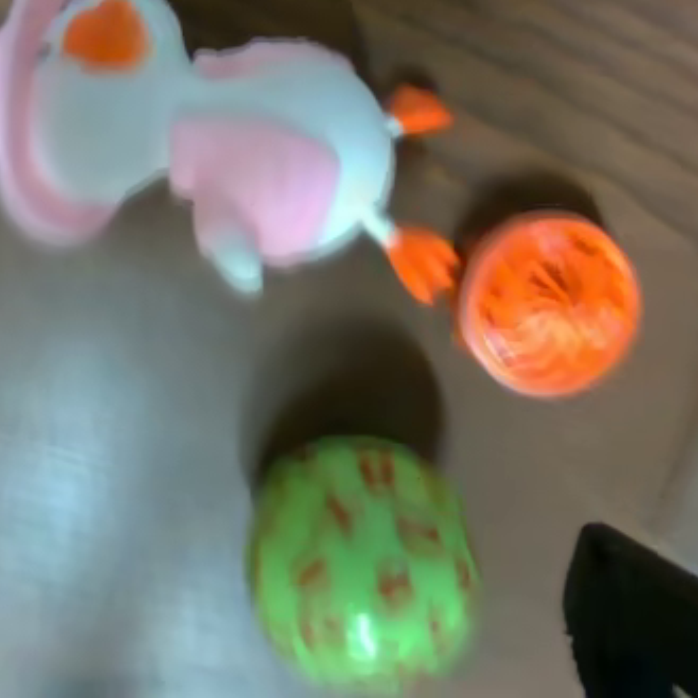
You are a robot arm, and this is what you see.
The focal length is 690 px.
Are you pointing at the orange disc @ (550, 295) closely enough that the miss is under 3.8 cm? no
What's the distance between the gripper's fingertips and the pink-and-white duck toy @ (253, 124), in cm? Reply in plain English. The separation between the fingertips and the pink-and-white duck toy @ (253, 124) measures 9.9 cm.
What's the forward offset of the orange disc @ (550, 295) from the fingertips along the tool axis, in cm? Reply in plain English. For the fingertips to be even with the orange disc @ (550, 295), the arm must advance 10.8 cm.
